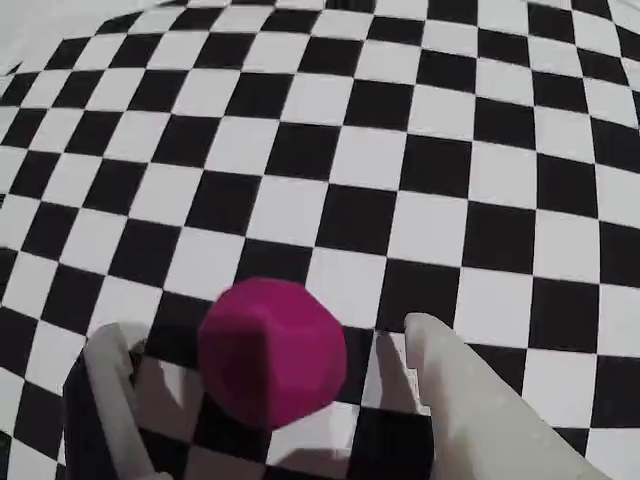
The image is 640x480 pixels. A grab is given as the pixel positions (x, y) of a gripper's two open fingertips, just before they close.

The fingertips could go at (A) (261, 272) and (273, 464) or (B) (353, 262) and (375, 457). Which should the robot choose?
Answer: A

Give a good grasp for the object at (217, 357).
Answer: [[193, 436], [368, 298]]

